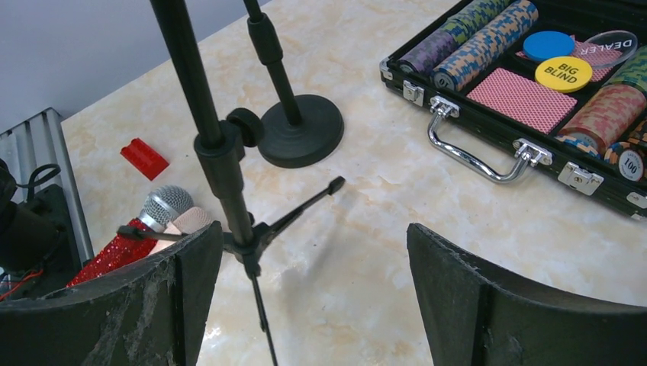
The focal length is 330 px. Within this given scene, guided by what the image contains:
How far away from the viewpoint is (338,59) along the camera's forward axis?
0.478m

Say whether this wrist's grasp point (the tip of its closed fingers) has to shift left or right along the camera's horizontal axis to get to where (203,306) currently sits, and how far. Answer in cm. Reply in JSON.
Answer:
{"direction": "left", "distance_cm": 4.1}

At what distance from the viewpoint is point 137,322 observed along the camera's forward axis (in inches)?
3.13

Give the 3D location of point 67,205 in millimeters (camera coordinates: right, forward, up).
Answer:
(-333, 424, -26)

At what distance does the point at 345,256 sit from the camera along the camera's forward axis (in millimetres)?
312

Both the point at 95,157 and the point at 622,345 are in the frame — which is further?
the point at 95,157

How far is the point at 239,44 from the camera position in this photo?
55.8 cm

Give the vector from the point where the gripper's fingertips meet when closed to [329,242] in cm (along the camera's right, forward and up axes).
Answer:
(0.9, 17.4, -3.6)

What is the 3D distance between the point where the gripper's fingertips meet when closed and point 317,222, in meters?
0.190

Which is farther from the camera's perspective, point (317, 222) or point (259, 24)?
point (317, 222)

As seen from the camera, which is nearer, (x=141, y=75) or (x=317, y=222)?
(x=317, y=222)

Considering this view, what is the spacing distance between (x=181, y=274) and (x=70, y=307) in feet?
0.141

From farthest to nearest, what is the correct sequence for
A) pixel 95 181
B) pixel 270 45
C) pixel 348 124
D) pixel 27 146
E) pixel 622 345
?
pixel 27 146 > pixel 95 181 > pixel 348 124 > pixel 270 45 > pixel 622 345

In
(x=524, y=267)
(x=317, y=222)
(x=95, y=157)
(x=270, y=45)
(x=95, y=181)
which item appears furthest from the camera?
(x=95, y=157)

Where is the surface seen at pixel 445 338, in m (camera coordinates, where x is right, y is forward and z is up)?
(0.039, 0.103, -0.048)

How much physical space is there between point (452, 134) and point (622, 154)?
0.145 meters

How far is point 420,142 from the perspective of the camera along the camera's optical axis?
1.203 feet

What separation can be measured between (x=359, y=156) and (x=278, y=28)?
0.322 metres

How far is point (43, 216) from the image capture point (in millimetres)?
409

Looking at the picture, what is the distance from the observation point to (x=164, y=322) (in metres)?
0.093

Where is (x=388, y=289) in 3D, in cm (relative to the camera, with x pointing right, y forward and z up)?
(5.7, 28.7, -9.1)

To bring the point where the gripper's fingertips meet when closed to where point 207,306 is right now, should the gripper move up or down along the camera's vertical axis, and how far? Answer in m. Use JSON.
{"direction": "down", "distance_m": 0.027}

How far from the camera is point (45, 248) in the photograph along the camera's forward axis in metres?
0.364

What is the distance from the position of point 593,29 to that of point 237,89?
1.481 ft

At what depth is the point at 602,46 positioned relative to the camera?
0.351 metres

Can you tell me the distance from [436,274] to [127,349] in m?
0.092

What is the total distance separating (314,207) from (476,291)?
0.886 ft
